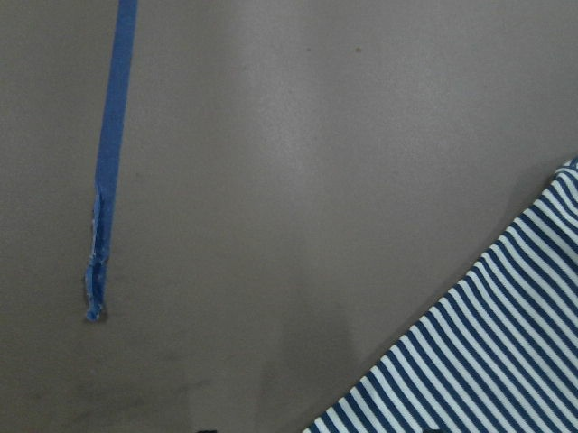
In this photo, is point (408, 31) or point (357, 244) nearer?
point (357, 244)

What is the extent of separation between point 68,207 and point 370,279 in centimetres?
13.9

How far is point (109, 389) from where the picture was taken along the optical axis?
16.9 cm

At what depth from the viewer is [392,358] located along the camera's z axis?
0.591 feet

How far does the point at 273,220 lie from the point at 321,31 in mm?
109

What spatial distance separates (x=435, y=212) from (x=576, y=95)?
0.112 meters

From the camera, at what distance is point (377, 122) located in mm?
213

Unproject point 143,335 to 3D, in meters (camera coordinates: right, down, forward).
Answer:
(-0.061, 0.049, 0.175)

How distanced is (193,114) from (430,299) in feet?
0.466

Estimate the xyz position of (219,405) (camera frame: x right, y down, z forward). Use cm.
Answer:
(-2.8, 7.6, 17.1)

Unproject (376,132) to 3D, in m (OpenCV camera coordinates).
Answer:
(0.044, -0.044, 0.212)

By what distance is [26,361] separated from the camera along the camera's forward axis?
0.553ft

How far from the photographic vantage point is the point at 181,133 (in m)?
0.201

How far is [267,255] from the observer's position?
189 mm

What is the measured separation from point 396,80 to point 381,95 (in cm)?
1.2

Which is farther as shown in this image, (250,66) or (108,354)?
(250,66)

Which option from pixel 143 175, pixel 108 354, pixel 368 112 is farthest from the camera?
pixel 368 112

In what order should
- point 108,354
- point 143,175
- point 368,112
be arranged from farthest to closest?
point 368,112, point 143,175, point 108,354

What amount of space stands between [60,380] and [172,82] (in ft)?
0.468

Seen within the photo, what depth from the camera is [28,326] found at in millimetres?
172

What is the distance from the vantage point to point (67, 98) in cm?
20.1

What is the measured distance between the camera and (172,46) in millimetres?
214
